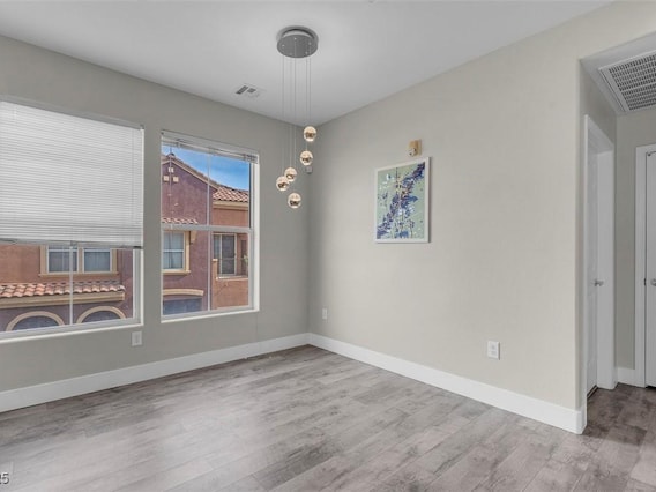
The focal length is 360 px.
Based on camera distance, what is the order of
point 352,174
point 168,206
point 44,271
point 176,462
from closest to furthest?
1. point 176,462
2. point 44,271
3. point 168,206
4. point 352,174

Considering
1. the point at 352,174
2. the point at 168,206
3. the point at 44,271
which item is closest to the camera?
the point at 44,271

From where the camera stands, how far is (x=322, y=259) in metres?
4.58

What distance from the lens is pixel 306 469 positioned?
80.4 inches

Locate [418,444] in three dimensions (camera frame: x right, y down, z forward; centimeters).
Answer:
(58, 129, 234)

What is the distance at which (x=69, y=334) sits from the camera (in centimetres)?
291

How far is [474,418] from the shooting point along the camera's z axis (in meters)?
2.70

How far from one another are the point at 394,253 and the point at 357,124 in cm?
158

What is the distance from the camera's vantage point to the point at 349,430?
8.17ft

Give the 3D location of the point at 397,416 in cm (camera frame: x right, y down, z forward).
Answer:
(52, 129, 271)

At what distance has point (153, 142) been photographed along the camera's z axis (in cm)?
340

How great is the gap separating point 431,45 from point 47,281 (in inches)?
146

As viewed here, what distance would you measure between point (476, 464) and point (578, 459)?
636 millimetres

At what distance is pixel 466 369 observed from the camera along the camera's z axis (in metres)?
3.12

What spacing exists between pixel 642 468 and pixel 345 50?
3401 mm

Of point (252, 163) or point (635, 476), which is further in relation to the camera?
point (252, 163)

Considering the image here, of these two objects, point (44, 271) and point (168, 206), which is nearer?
point (44, 271)

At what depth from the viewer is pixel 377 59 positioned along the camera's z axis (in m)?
3.03

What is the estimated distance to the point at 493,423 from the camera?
8.64 ft

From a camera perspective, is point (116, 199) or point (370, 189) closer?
point (116, 199)

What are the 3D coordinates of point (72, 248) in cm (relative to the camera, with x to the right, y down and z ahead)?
(-223, 2, 300)

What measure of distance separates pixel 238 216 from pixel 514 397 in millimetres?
3215

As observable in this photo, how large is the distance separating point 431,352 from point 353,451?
1.41 meters
